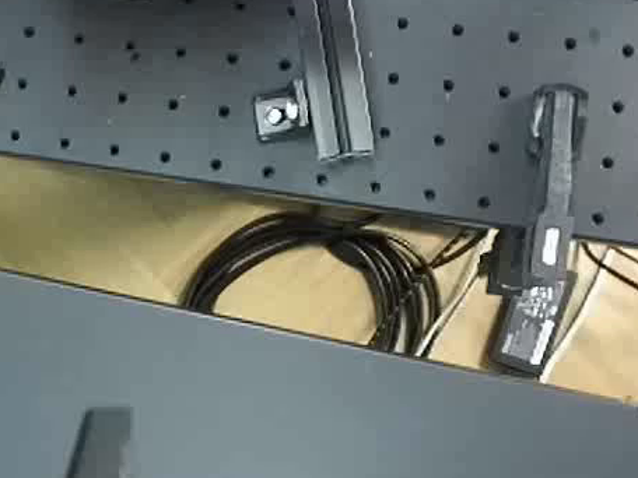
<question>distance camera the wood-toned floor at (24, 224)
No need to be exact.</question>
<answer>approximately 1399 millimeters</answer>
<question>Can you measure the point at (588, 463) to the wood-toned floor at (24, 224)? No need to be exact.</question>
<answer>approximately 1010 millimeters</answer>
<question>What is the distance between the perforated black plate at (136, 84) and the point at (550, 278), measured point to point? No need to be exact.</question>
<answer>approximately 255 millimeters</answer>
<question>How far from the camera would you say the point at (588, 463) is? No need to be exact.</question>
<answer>approximately 568 millimeters</answer>
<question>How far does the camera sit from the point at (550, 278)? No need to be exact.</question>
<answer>approximately 549 millimeters</answer>
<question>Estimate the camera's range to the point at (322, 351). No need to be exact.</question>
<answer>approximately 581 millimeters</answer>
